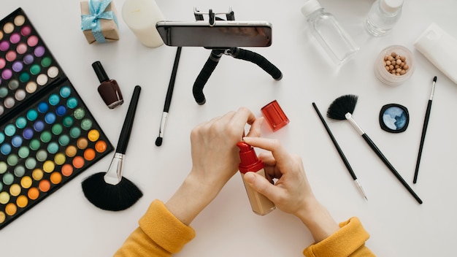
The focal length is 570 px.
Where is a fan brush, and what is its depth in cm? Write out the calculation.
Location: (346, 113)
Edges: (335, 99), (420, 203)
Span in the image = sqrt((420 - 335)^2 + (203 - 99)^2) = 134 px
Real span: about 20.1 cm
Depth = focal length * real span / span in the image = 570 * 20.1 / 134 = 85.5 cm
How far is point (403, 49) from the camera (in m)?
0.853
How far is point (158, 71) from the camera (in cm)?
89.3
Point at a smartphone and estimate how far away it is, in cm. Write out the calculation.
Location: (215, 33)
Edges: (158, 32), (271, 33)
Span in the image = sqrt((271 - 158)^2 + (33 - 32)^2) = 113 px
Real span: about 13.7 cm
Depth = focal length * real span / span in the image = 570 * 13.7 / 113 = 69.1 cm
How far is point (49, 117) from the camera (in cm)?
88.5
